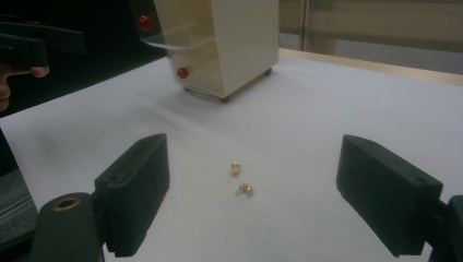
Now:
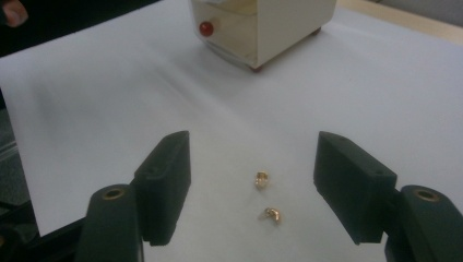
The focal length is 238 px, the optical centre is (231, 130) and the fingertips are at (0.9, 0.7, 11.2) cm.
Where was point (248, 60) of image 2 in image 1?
[217, 93]
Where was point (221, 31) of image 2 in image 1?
[194, 73]
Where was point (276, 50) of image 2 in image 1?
[238, 84]
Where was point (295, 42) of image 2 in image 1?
[252, 78]
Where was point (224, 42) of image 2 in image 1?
[197, 83]
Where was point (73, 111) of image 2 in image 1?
[73, 146]
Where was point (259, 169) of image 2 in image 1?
[232, 162]
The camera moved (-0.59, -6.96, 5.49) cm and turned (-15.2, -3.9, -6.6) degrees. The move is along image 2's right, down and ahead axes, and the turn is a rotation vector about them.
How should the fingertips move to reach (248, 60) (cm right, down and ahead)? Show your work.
Same point in image 1: (217, 93)
Lens distortion: small
Corrected for the turn = (217, 93) rotated by (15.2, 3.9, 6.6) degrees = (241, 24)
Disparity in y = 24 - 60 = -36 px
Pixels from centre = 24 - 130 = -106 px
Depth = (focal length * move down - pixels from centre * move ahead) / disparity = (238 * (-6.96) - (-106) * 5.49) / (-36) = (-1656.48 - (-581.94)) / (-36) = -1074.54 / (-36) = 29.8 cm
Right of the camera = (x - centre x) * depth / focal length = (248 - 231) * 29.8 / 238 = 2.1 cm
Down from the camera = (y - centre y) * depth / focal length = (60 - 130) * 29.8 / 238 = -8.8 cm
Offset = (right, down, depth) - fingertips = (2.1, -8.8, 29.8) - (0.9, 0.7, 11.2) = (1.2, -9.5, 18.6) cm
Between the fingers? no
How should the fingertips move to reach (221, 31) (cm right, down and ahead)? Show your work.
Same point in image 1: (194, 73)
Lens distortion: small
Corrected for the turn = (194, 73) rotated by (15.2, 3.9, 6.6) degrees = (219, -3)
Disparity in y = -3 - 31 = -34 px
Pixels from centre = -3 - 130 = -133 px
Depth = (focal length * move down - pixels from centre * move ahead) / disparity = (238 * (-6.96) - (-133) * 5.49) / (-34) = (-1656.48 - (-730.17)) / (-34) = -926.31 / (-34) = 27.2 cm
Right of the camera = (x - centre x) * depth / focal length = (221 - 231) * 27.2 / 238 = -1.1 cm
Down from the camera = (y - centre y) * depth / focal length = (31 - 130) * 27.2 / 238 = -11.3 cm
Offset = (right, down, depth) - fingertips = (-1.1, -11.3, 27.2) - (0.9, 0.7, 11.2) = (-2.0, -12.0, 16.0) cm
Between the fingers? no
